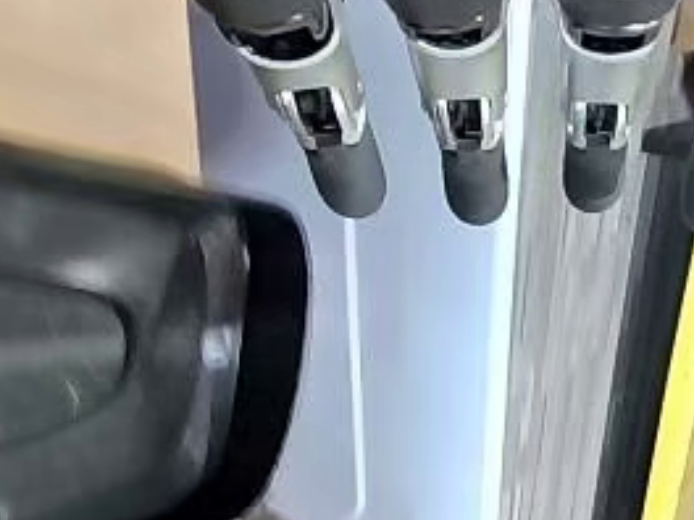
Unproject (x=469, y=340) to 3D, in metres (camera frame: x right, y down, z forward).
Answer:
(0.053, 0.035, 0.360)

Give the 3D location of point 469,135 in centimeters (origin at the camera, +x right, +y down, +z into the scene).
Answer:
(2.4, -2.4, 16.5)

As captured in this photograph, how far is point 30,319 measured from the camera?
289mm

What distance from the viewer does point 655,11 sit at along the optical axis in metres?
0.131

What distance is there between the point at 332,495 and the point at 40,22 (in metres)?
0.258

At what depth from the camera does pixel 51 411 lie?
30.1 centimetres

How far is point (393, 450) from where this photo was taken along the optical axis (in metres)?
0.405

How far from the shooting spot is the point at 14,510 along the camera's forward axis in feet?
0.980

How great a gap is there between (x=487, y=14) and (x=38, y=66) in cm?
18.7

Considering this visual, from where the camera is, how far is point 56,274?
29.3 centimetres

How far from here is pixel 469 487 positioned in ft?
1.273

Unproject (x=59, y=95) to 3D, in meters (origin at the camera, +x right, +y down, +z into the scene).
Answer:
(-0.083, -0.047, 0.284)

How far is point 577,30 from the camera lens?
0.464 feet

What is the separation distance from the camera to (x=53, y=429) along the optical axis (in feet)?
0.995
